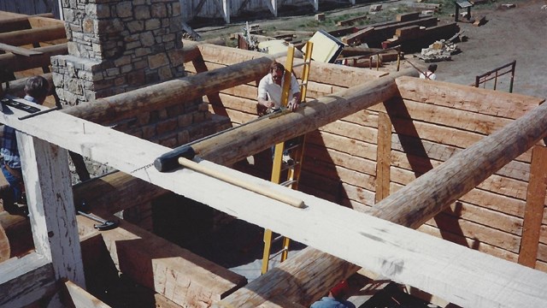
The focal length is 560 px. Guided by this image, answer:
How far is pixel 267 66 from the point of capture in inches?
331

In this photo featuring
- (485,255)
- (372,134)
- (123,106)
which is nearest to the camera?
(485,255)

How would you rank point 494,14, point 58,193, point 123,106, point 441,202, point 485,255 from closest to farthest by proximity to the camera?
1. point 485,255
2. point 58,193
3. point 441,202
4. point 123,106
5. point 494,14

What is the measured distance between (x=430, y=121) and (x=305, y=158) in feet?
7.19

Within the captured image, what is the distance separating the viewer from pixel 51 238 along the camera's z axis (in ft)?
11.8

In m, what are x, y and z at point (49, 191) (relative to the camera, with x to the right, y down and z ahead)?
(-1.38, 0.23, 3.49)

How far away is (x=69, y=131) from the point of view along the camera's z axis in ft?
10.5

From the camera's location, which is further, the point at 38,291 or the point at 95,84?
the point at 95,84

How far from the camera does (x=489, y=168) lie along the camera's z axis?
15.9 feet

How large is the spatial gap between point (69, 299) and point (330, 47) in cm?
726

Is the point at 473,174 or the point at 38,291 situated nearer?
the point at 38,291

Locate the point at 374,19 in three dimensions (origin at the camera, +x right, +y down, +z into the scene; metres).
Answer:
(4.60, -6.11, 25.56)

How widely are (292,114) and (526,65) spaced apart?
1428cm

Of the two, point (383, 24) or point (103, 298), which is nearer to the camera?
point (103, 298)

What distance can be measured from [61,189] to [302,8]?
26.4 metres

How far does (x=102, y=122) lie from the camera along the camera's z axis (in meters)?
6.17

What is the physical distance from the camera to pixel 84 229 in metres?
4.37

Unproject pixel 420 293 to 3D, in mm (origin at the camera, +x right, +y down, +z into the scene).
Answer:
(1872, 1763, 7152)

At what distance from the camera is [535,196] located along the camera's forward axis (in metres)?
6.59

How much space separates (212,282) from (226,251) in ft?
14.8

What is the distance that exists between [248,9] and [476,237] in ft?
70.2

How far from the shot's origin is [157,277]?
12.8 ft

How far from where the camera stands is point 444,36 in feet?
72.1
